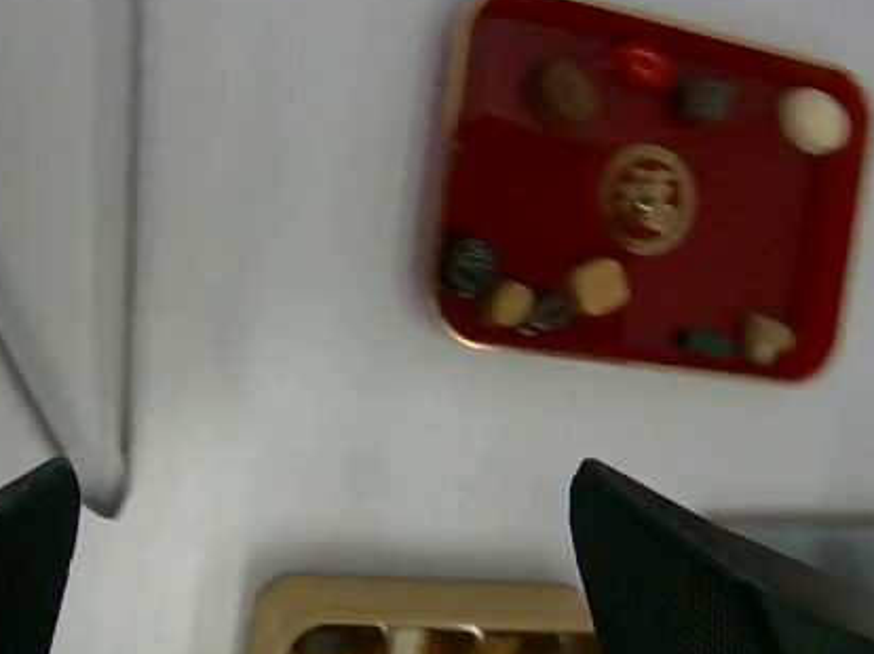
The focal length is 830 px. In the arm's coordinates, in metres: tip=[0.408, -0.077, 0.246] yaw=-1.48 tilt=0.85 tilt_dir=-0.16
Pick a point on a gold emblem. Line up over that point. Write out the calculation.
Gold emblem: pixel (647, 195)
Spot straight below the gripper: (191, 389)
Gap right in the picture ≈ 0.230 m
Gap up in the picture ≈ 0.095 m
Picture right, in the arm's axes = (cos(yaw), sin(yaw)) = (cos(-1.48), sin(-1.48)) = (0.091, -0.996)
Picture up, in the arm's axes = (-sin(yaw), cos(yaw)) = (0.996, 0.091)
Move = gap right · picture right + gap up · picture up = 0.230 · (0.091, -0.996) + 0.095 · (0.996, 0.091) = (0.116, -0.220) m
Target = tip + move = (0.408, -0.077) + (0.116, -0.220) = (0.524, -0.297) m
Length of the move = √(0.116² + (-0.220)²) = 0.249 m
Lined up before moving (within 0.02 m)? 0.249 ≥ 0.02, so no
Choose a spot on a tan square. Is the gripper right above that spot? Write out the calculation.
Tan square: pixel (600, 287)
Spot straight below the gripper: (191, 389)
Gap right in the picture ≈ 0.198 m
Gap up in the picture ≈ 0.046 m
Picture right, in the arm's axes = (cos(yaw), sin(yaw)) = (cos(-1.48), sin(-1.48)) = (0.091, -0.996)
Picture up, in the arm's axes = (-sin(yaw), cos(yaw)) = (0.996, 0.091)
Move = gap right · picture right + gap up · picture up = 0.198 · (0.091, -0.996) + 0.046 · (0.996, 0.091) = (0.064, -0.193) m
Target = tip + move = (0.408, -0.077) + (0.064, -0.193) = (0.472, -0.270) m
Length of the move = √(0.064² + (-0.193)²) = 0.203 m
Lined up (within 0.02 m)? 0.203 ≥ 0.02, so no
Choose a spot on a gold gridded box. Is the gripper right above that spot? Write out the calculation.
Gold gridded box: pixel (535, 614)
Spot straight below the gripper: (191, 389)
Gap right in the picture ≈ 0.148 m
Gap up in the picture ≈ -0.103 m
Picture right, in the arm's axes = (cos(yaw), sin(yaw)) = (cos(-1.48), sin(-1.48)) = (0.091, -0.996)
Picture up, in the arm's axes = (-sin(yaw), cos(yaw)) = (0.996, 0.091)
Move = gap right · picture right + gap up · picture up = 0.148 · (0.091, -0.996) + (-0.103) · (0.996, 0.091) = (-0.089, -0.157) m
Target = tip + move = (0.408, -0.077) + (-0.089, -0.157) = (0.319, -0.234) m
Length of the move = √((-0.089)² + (-0.157)²) = 0.180 m
Lined up (within 0.02 m)? 0.180 ≥ 0.02, so no
